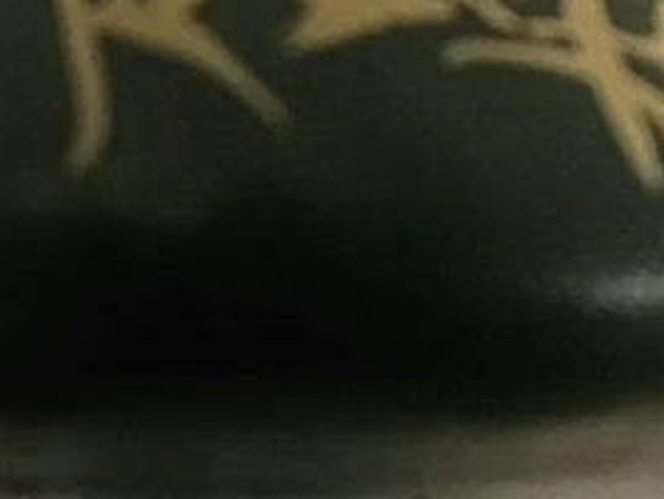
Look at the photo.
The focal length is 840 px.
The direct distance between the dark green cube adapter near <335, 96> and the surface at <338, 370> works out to 0.01 metres.
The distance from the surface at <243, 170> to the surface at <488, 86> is 0.01 metres.
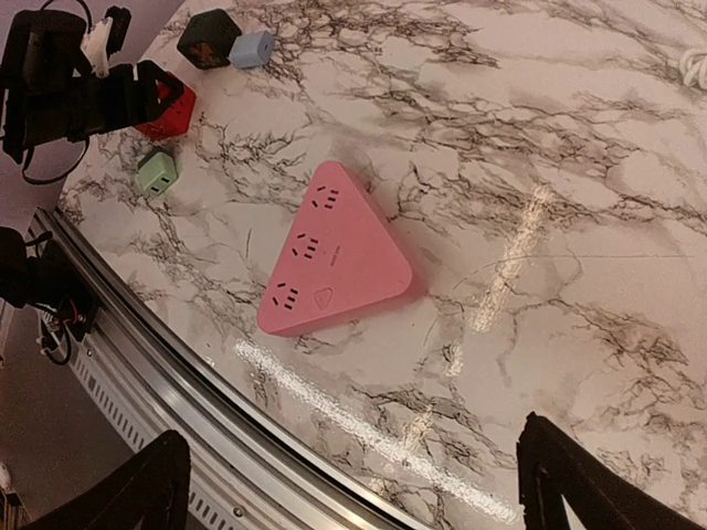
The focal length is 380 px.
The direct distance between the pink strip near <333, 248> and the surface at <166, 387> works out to 0.24 metres.
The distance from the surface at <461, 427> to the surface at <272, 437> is 0.16 metres.
